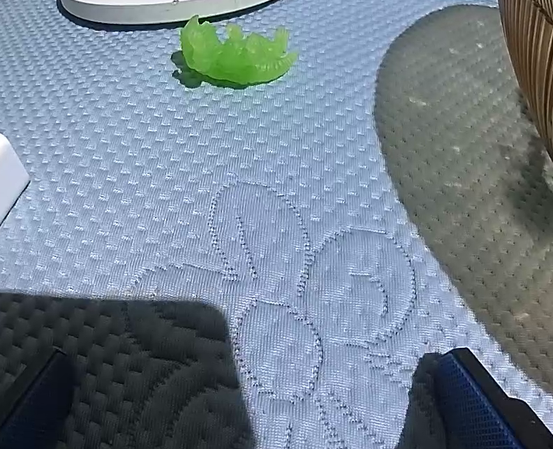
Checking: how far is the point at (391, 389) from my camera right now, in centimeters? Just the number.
11
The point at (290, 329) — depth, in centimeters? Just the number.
11
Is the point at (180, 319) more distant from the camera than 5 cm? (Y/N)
Y
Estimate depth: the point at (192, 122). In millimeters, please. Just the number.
158
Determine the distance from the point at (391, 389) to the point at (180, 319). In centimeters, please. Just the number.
6
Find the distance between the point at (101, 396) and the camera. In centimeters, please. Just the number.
10
